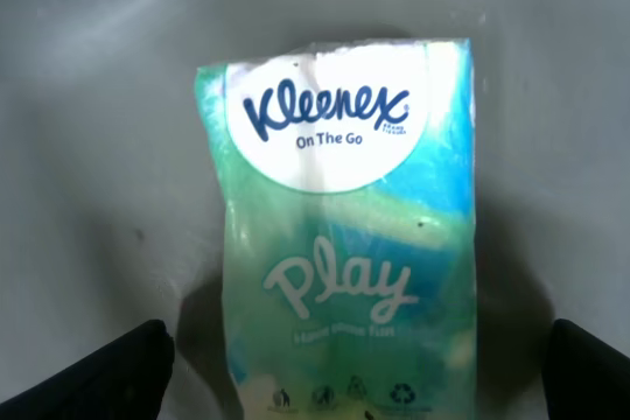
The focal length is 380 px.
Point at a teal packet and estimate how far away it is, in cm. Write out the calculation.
Position in the image: (340, 123)
Edges: (225, 235), (473, 228)
Apparent span = √((473 - 225)² + (235 - 228)²) = 248 px
Real span ≈ 4.8 cm
Depth = focal length · real span / apparent span = 380 · 4.8 / 248 = 7.4 cm
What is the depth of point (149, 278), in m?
0.101
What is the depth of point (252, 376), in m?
0.076
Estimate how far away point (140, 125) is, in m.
0.097
